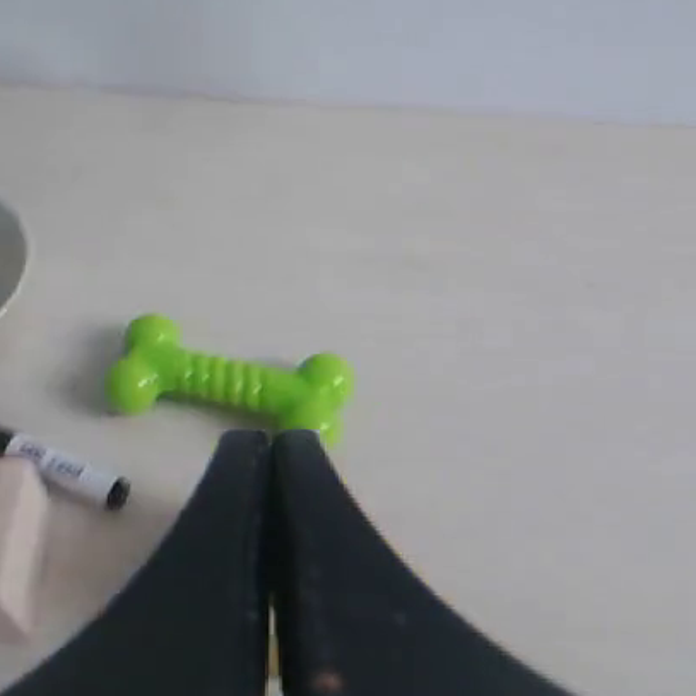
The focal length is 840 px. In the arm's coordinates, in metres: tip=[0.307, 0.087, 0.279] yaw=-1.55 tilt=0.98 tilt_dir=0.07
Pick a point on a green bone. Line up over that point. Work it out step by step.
Green bone: pixel (228, 378)
Where the gripper would land: below the image
Gap right in the image ≈ -0.033 m
Gap up in the image ≈ 0.172 m
Image right, in the arm's axes = (cos(yaw), sin(yaw)) = (cos(-1.55), sin(-1.55)) = (0.021, -1.000)
Image up, in the arm's axes = (-sin(yaw), cos(yaw)) = (1.000, 0.021)
Move = gap right × image right + gap up × image up = -0.033 × (0.021, -1.000) + 0.172 × (1.000, 0.021) = (0.171, 0.037) m
Goal = tip + move = (0.307, 0.087) + (0.171, 0.037) = (0.478, 0.124) m
Distance to move = √(0.171² + 0.037²) = 0.175 m
Lined up to begin with (within 0.02 m)? 0.175 ≥ 0.02, so no
